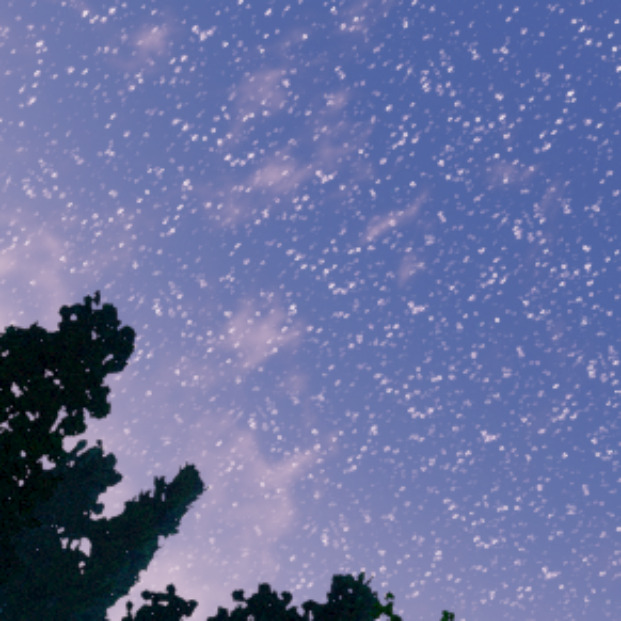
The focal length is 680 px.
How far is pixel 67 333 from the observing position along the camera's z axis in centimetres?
8326

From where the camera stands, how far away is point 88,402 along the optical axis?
8162cm

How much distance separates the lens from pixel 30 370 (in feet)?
267

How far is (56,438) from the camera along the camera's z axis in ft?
249
